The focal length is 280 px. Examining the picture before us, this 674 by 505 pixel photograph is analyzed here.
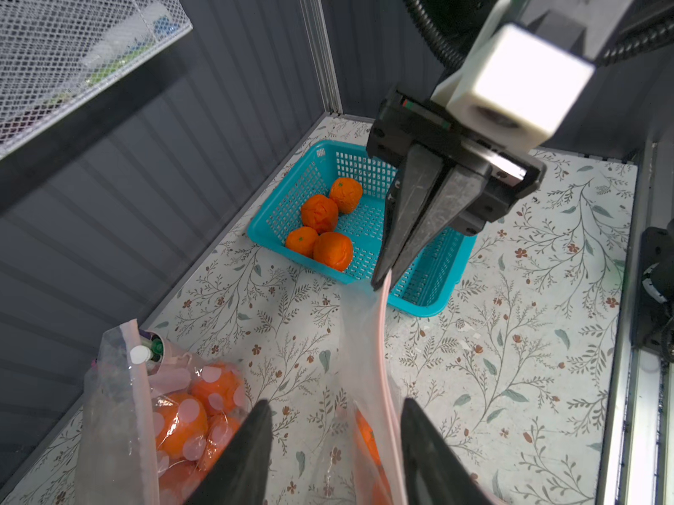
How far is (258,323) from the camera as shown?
51.6 centimetres

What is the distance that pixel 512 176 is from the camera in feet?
0.533

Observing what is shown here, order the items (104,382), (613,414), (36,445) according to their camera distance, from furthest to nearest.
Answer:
1. (36,445)
2. (613,414)
3. (104,382)

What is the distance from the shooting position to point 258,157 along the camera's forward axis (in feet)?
2.359

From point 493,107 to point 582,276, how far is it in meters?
0.486

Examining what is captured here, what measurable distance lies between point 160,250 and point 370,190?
44.9cm

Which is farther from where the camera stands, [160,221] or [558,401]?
[160,221]

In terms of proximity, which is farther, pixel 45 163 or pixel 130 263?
pixel 130 263

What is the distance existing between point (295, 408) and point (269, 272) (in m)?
0.243

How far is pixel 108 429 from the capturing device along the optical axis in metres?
0.257

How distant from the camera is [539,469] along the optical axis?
337 mm

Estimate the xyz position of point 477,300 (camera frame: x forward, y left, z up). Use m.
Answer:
(0.457, -0.224, -0.072)

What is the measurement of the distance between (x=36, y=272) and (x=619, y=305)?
865 mm

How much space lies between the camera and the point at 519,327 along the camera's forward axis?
1.389ft

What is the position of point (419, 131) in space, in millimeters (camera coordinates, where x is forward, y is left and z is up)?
(161, -47, 64)

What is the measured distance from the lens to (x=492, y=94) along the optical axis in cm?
9.1

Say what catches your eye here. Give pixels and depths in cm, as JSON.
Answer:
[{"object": "teal basket", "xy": [280, 196], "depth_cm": 54.1}]

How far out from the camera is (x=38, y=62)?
30.4 centimetres
